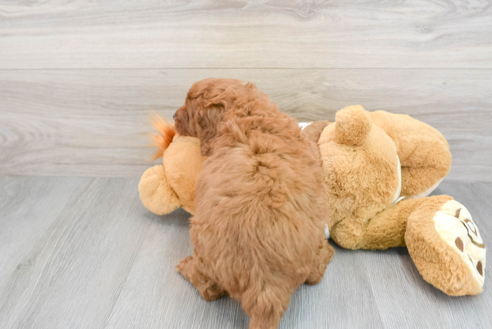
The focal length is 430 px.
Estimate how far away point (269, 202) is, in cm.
53.9
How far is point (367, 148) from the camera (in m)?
0.673
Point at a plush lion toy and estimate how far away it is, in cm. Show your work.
Position in the image: (362, 191)
Edges: (156, 145), (477, 228)
Size in pixels = sqrt((477 - 156)**2 + (228 - 145)**2) = 332 px
Physical size ~ 53.0 cm
Distance from the camera = focal length * physical size / size in pixels = 430 * 53.0 / 332 = 68.6 cm
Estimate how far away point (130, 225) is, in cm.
81.6
